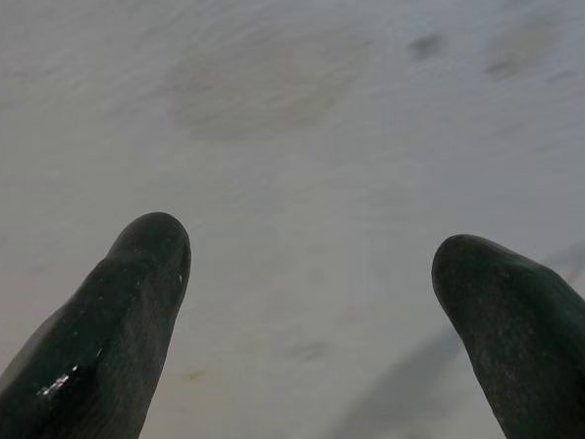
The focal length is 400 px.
1. Is the camera more than 66 mm away from the spot at pixel (481, 158)? Write 1 for yes and 0 for no.
1
2. Is the camera more than 300 mm away from the spot at pixel (49, 179)? Write 1 for yes and 0 for no.
0
3. Is the camera more than 270 mm away from the spot at pixel (398, 185)? Write 1 for yes and 0 for no.
0
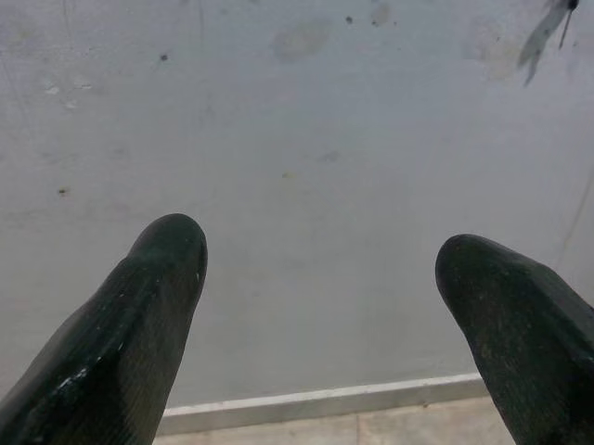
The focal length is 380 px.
4. Is the camera more than 1000 mm away from the spot at pixel (322, 80)? Write 1 for yes and 0 for no.
0
5. Is the camera more than 2000 mm away from the spot at pixel (230, 397)? Write 1 for yes and 0 for no.
0
6. Is the camera more than 900 mm away from the spot at pixel (386, 195)? Write 1 for yes and 0 for no.
0
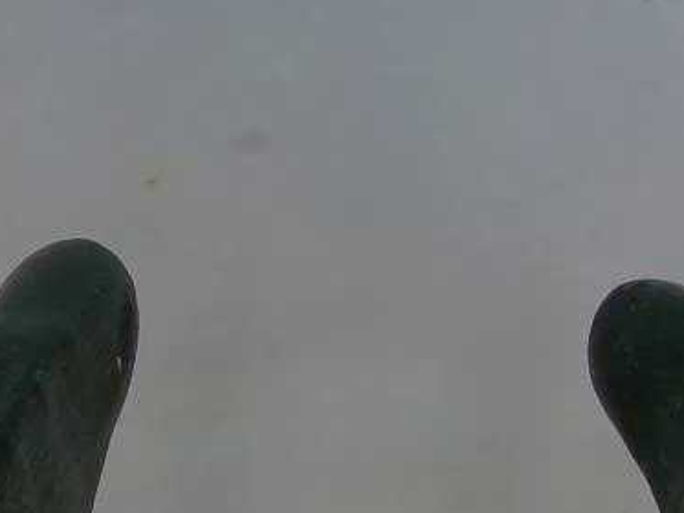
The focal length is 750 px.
7. Is the camera more than 800 mm away from the spot at pixel (472, 44)? Write 1 for yes and 0 for no.
0
8. Is the camera more than 1000 mm away from the spot at pixel (617, 173)? Write 1 for yes and 0 for no.
0
9. Is the camera more than 300 mm away from the spot at pixel (345, 39)? Write 1 for yes and 0 for no.
1
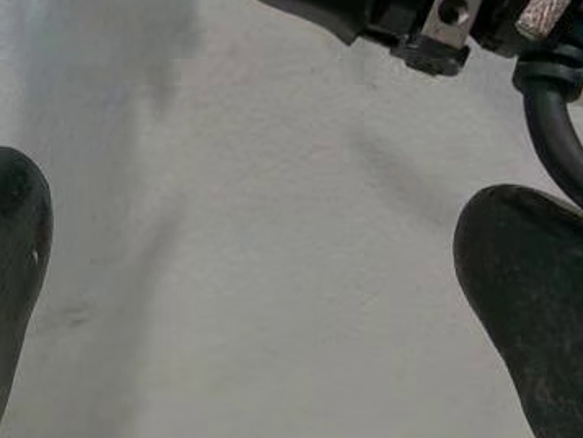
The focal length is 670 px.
10. Is the camera more than 200 mm away from the spot at pixel (54, 396)? Write 1 for yes and 0 for no.
1
11. Is the camera more than 200 mm away from the spot at pixel (133, 174)? Write 1 for yes and 0 for no.
1
12. Is the camera more than 50 mm away from the spot at pixel (564, 5)? Write 1 for yes and 0 for no.
1
